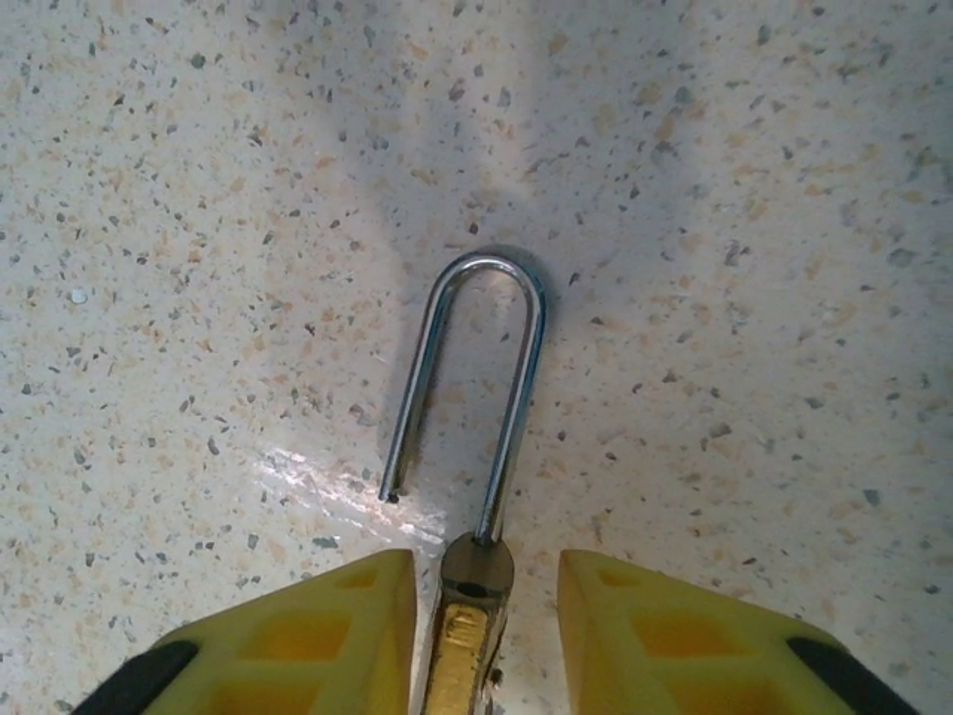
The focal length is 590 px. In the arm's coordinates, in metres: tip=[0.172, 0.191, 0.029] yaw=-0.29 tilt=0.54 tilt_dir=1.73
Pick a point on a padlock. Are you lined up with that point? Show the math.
Padlock: pixel (474, 596)
Spot straight below the gripper: (508, 552)
Gap right in the image: about -0.004 m
Gap up in the image: about -0.005 m
Image right, in the arm's axes = (cos(yaw), sin(yaw)) = (cos(-0.29), sin(-0.29)) = (0.958, -0.286)
Image up, in the arm's axes = (-sin(yaw), cos(yaw)) = (0.286, 0.958)
Move = gap right * image right + gap up * image up = -0.004 * (0.958, -0.286) + (-0.005) * (0.286, 0.958) = (-0.005, -0.004) m
New position = tip + move = (0.172, 0.191) + (-0.005, -0.004) = (0.167, 0.187) m
Distance to move = sqrt((-0.005)^2 + (-0.004)^2) = 0.006 m
Lined up (within 0.02 m)? 0.006 < 0.02, so yes
